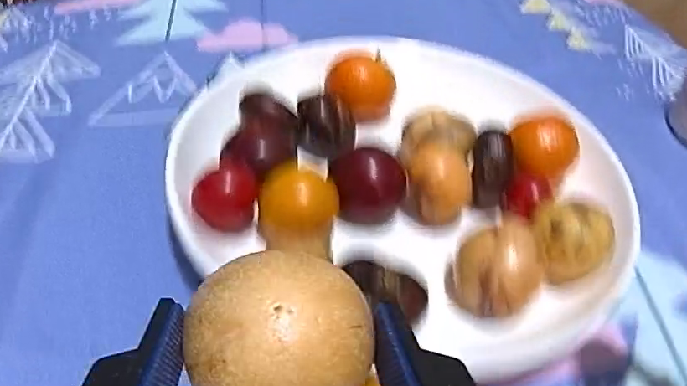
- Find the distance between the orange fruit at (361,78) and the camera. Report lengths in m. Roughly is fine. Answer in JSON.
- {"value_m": 0.31}
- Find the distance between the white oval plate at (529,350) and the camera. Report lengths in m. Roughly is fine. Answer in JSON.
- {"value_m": 0.17}
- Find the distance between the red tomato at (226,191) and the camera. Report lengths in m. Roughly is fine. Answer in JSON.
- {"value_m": 0.23}
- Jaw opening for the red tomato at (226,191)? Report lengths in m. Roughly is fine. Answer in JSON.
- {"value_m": 0.03}
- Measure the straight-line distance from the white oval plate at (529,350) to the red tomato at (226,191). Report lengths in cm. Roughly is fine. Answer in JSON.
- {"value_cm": 15}
